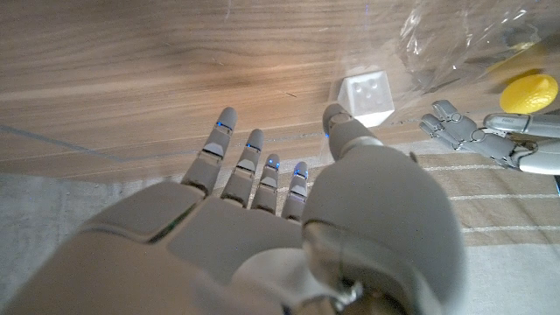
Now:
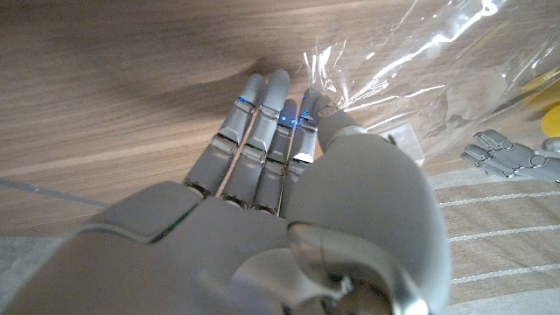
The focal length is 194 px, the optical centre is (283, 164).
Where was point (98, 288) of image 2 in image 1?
on the gripper
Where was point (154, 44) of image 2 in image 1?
out of view
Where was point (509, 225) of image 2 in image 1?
[465, 192]
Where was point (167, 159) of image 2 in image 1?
[118, 103]
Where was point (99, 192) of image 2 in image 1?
[56, 132]
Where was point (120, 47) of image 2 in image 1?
out of view
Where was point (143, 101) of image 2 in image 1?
[66, 36]
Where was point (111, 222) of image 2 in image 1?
on the gripper
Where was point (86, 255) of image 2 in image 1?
on the gripper
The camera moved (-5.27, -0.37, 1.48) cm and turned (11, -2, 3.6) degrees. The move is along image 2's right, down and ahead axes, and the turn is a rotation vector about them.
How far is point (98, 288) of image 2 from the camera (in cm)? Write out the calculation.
Match in image 1: it moves with the camera, so can't triangulate
Estimated depth ≈ 4.5 cm
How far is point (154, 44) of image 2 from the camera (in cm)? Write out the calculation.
Match in image 1: out of view, so can't triangulate
Estimated depth ≈ 11.2 cm
